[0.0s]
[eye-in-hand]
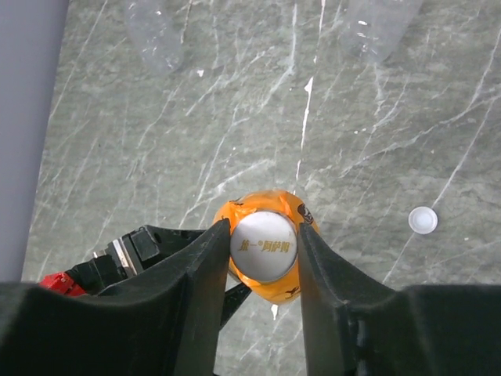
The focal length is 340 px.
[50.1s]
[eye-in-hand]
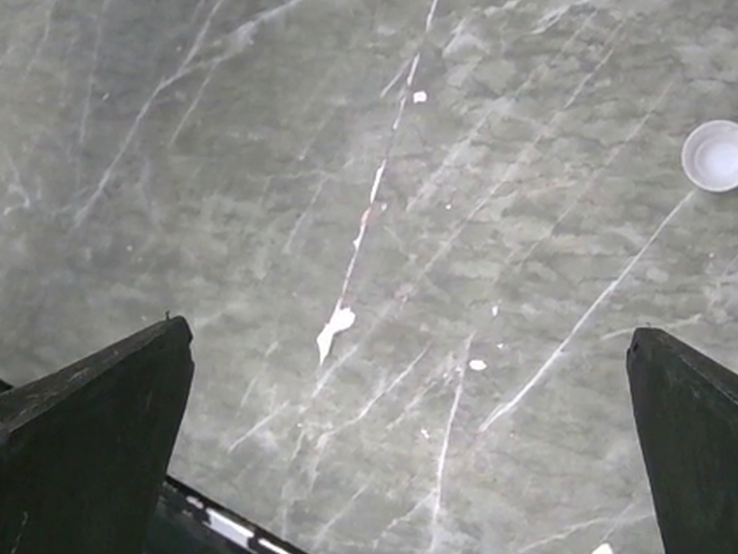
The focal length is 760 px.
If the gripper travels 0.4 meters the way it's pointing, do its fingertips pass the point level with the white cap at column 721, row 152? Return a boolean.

True

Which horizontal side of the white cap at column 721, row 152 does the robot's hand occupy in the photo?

Left

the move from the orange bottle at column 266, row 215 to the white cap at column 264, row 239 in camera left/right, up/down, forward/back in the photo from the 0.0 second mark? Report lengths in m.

0.001 meters to the left, 0.010 meters down, 0.002 meters back

